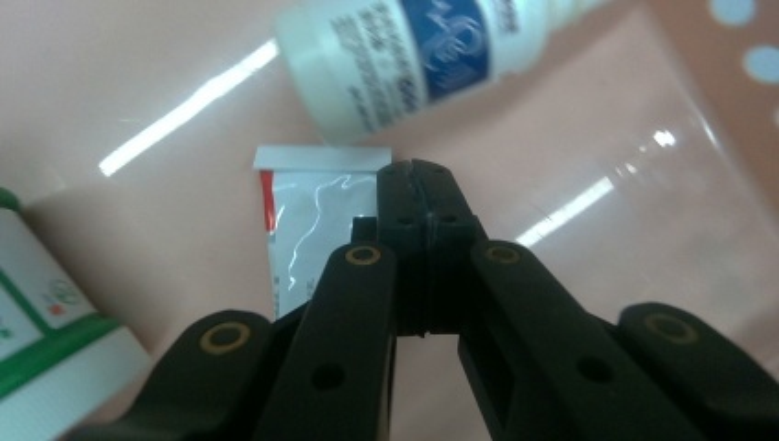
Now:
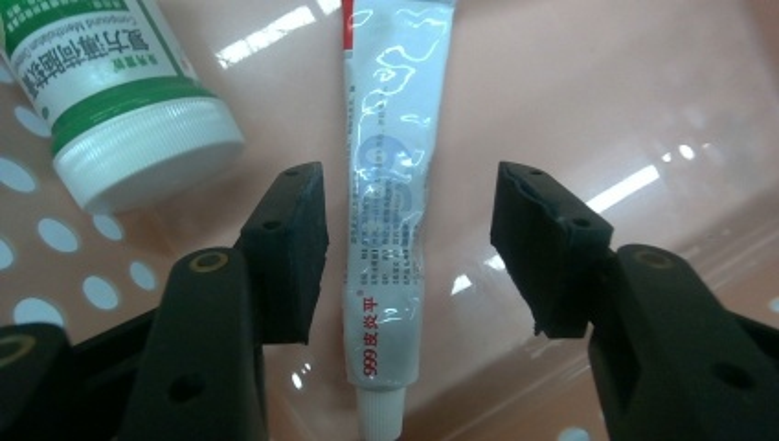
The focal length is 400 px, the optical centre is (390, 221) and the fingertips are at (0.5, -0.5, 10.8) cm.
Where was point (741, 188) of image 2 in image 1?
[736, 312]
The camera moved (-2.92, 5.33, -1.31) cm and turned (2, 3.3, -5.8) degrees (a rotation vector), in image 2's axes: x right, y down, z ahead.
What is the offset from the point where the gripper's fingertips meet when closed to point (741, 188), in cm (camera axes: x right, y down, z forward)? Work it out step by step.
Match in image 1: (736, 312)
Lens distortion: small
Corrected for the turn = (736, 312) rotated by (-2, -3.3, 5.8) degrees = (690, 355)
Disparity in y = 355 − 188 = 167 px
Pixels from centre = 355 − 221 = 134 px
Depth = (focal length × move down − pixels from centre × move ahead) / disparity = (400 × 5.33 − 134 × (-1.31)) / 167 = (2132 − (-175.54)) / 167 = 2307.54 / 167 = 13.8 cm
Right of the camera ≈ 12.3 cm
Down from the camera ≈ -1.1 cm
Offset = (right, down, depth) − fingertips = (12.3, -1.1, 13.8) − (0.5, -0.5, 10.8) = (11.8, -0.6, 3.0) cm
Between the fingers? no
